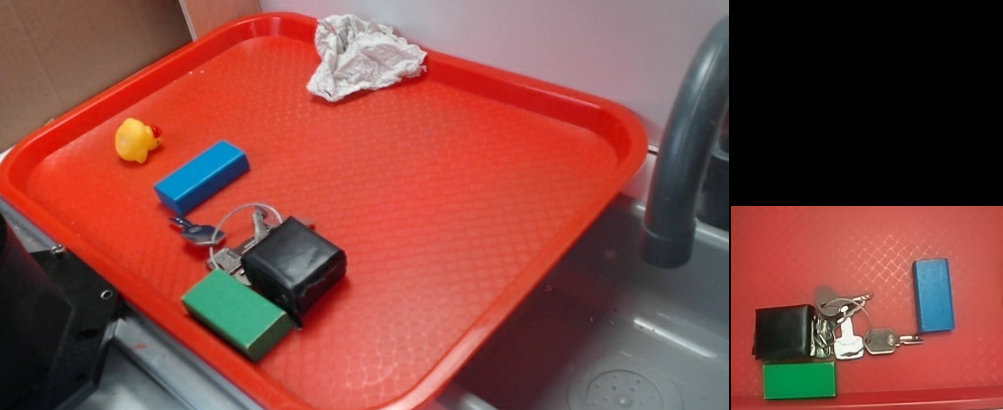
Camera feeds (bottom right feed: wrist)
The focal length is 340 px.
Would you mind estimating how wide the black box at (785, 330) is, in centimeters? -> 5.0 centimeters
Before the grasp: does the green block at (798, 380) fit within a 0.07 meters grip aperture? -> yep
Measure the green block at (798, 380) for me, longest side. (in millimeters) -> 61 millimeters
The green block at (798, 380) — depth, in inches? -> 10.9 inches
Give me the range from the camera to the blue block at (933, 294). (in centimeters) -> 28.5 centimeters
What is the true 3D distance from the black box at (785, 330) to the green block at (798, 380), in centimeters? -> 4.3 centimeters
